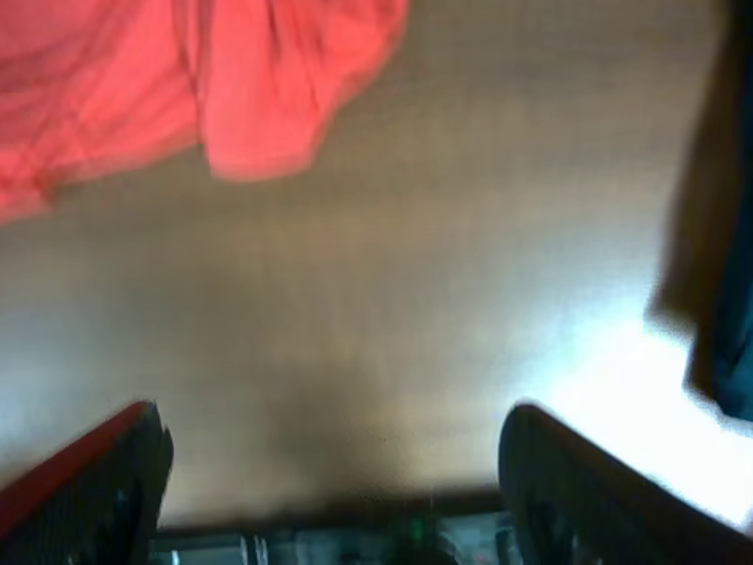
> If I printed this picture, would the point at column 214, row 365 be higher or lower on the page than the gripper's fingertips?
higher
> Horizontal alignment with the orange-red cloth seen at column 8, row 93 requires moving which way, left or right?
left
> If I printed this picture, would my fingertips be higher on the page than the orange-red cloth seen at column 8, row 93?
no
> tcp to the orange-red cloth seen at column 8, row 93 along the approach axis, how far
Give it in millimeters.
336
